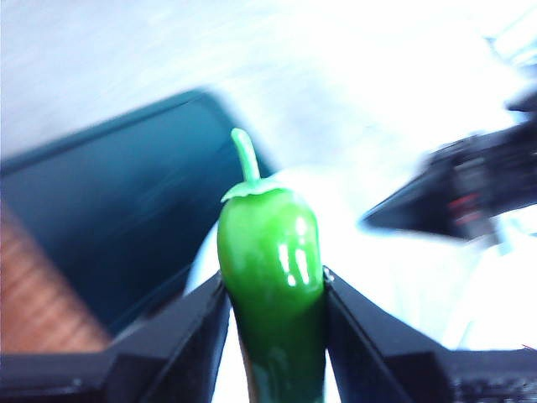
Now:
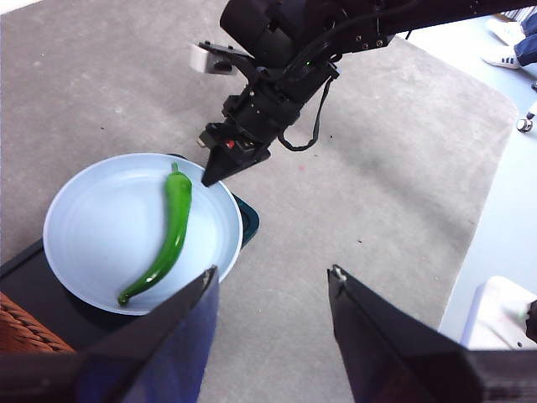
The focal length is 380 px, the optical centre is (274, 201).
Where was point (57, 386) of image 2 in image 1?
on the gripper
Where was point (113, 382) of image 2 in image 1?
on the gripper
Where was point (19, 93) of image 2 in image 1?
out of view
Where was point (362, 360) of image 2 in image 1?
on the gripper
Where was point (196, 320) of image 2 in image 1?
on the gripper
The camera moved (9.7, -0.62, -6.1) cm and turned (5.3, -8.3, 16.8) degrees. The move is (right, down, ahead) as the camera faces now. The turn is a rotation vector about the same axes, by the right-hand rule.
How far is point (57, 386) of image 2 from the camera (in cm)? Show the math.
Same point in image 1: it moves with the camera, so can't triangulate
Depth by eye ≈ 5.2 cm
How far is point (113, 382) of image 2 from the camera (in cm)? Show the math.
Same point in image 1: it moves with the camera, so can't triangulate
Depth by eye ≈ 6.2 cm
